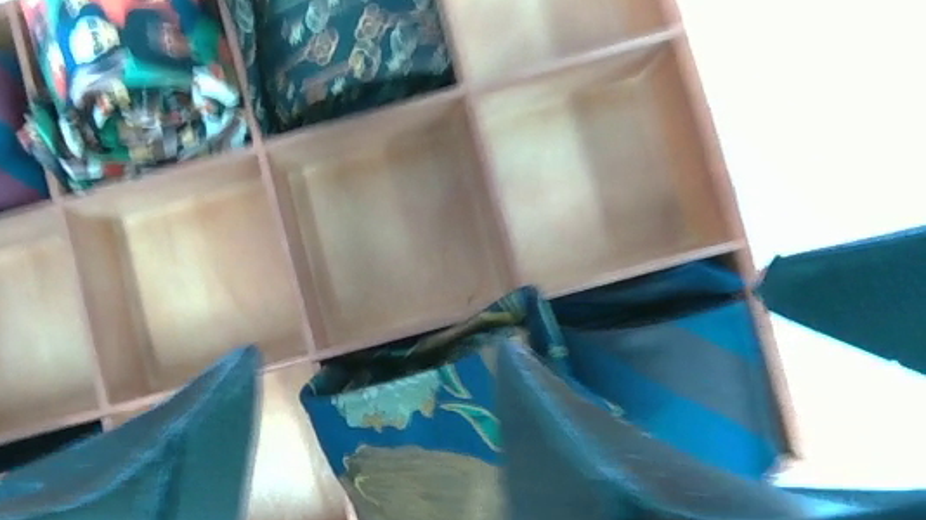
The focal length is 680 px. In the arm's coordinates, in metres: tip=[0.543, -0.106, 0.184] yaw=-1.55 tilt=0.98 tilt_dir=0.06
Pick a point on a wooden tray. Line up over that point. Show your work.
Wooden tray: pixel (566, 172)
Spot straight below the gripper: (397, 351)
Offset right in the image: about 0.074 m
Offset up in the image: about 0.078 m
Image right, in the arm's axes = (cos(yaw), sin(yaw)) = (cos(-1.55), sin(-1.55)) = (0.021, -1.000)
Image up, in the arm's axes = (-sin(yaw), cos(yaw)) = (1.000, 0.021)
Move = offset right * image right + offset up * image up = 0.074 * (0.021, -1.000) + 0.078 * (1.000, 0.021) = (0.080, -0.072) m
Goal = tip + move = (0.543, -0.106) + (0.080, -0.072) = (0.623, -0.178) m
Distance to move = sqrt(0.080^2 + (-0.072)^2) = 0.108 m
Lined up already (within 0.02 m)? 0.108 >= 0.02, so no
